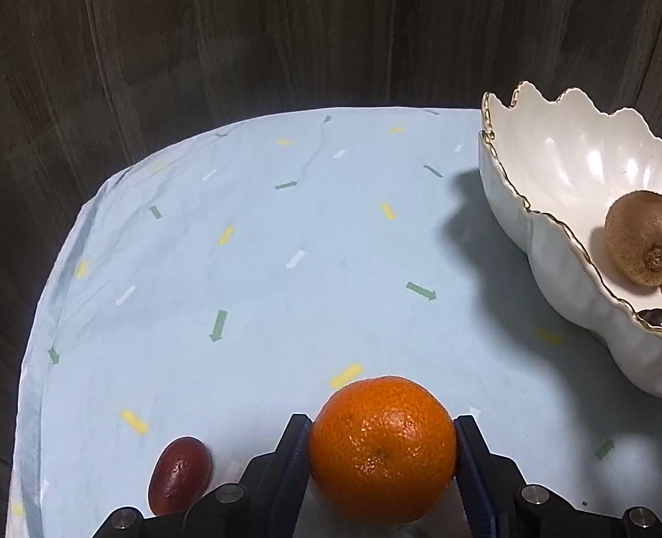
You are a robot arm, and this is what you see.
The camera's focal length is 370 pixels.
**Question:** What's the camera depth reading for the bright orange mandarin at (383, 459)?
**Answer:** Estimated at 8.9 cm.

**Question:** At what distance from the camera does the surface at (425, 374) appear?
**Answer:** Approximately 14.7 cm.

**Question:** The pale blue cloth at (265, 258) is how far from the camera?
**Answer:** The camera is 19.8 cm from the pale blue cloth at (265, 258).

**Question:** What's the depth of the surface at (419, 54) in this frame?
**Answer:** 52.5 cm or so.

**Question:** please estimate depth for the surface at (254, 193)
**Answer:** 24.2 cm, roughly.

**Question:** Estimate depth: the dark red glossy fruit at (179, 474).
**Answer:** The depth is 10.7 cm.

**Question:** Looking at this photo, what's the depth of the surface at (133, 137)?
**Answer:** Close to 34.9 cm.

